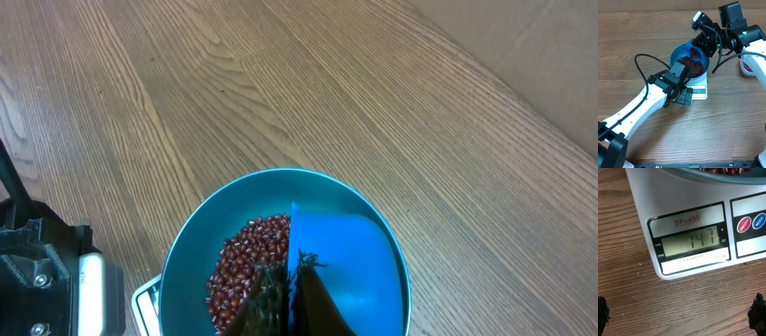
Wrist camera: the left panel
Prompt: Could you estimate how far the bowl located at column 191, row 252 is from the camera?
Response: 23.4 cm

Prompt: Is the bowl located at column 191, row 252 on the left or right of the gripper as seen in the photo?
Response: left

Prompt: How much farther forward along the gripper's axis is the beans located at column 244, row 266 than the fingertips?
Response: 12.3 cm

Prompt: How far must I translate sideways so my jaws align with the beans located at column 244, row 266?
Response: 4.4 cm left

